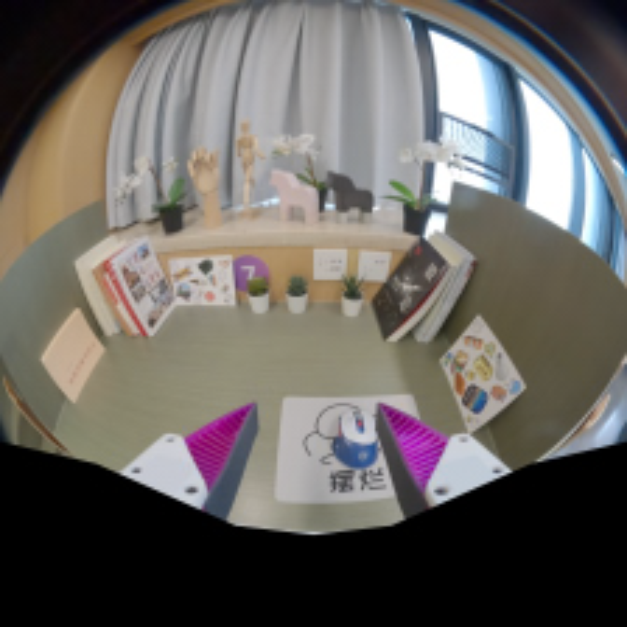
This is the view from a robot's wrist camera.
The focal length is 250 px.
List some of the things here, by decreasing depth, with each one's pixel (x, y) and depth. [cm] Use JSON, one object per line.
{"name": "sticker sheet card", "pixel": [208, 278], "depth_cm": 65.1}
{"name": "small potted succulent", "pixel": [258, 289], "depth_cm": 64.6}
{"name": "purple round sign", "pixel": [247, 267], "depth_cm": 64.6}
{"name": "small potted succulent", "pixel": [298, 286], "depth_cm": 63.7}
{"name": "small potted succulent", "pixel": [351, 303], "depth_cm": 63.4}
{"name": "pink horse figurine", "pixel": [292, 191], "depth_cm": 60.8}
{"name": "wooden mannequin figure", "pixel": [247, 149], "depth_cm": 60.3}
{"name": "black horse figurine", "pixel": [345, 191], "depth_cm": 60.1}
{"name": "white potted orchid", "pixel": [169, 205], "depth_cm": 59.4}
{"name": "white potted orchid", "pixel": [415, 208], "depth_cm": 58.7}
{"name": "white potted orchid", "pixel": [284, 144], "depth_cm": 57.7}
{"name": "book", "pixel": [415, 284], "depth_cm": 54.5}
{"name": "wooden mannequin figure", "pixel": [202, 163], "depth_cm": 52.2}
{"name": "book", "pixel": [135, 272], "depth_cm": 51.4}
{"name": "book", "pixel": [463, 261], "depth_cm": 44.4}
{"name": "sticker sheet card", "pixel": [482, 376], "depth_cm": 38.4}
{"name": "white mouse pad", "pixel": [309, 471], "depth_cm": 32.6}
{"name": "blue and white computer mouse", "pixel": [356, 446], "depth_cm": 32.6}

